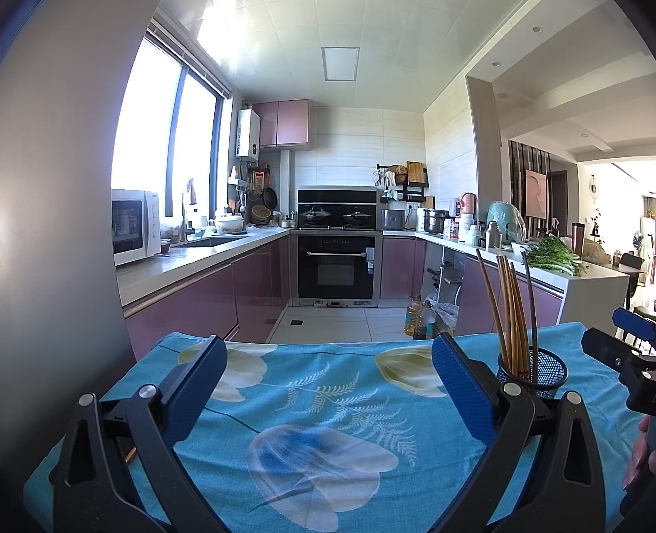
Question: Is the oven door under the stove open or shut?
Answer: It's shut.

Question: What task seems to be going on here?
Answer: Possibly handling the sticks in the holder.

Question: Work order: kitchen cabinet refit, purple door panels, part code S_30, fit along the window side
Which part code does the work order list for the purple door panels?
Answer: The work order lists part code S_30 for the purple door panels.

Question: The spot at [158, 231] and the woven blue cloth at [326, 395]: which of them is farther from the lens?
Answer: The spot at [158, 231]

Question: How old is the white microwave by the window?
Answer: The photo can't tell its age.

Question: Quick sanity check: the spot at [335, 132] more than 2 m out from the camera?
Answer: Yes

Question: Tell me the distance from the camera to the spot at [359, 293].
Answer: Approx. 2.59 m

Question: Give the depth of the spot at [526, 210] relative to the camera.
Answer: Approx. 2.78 m

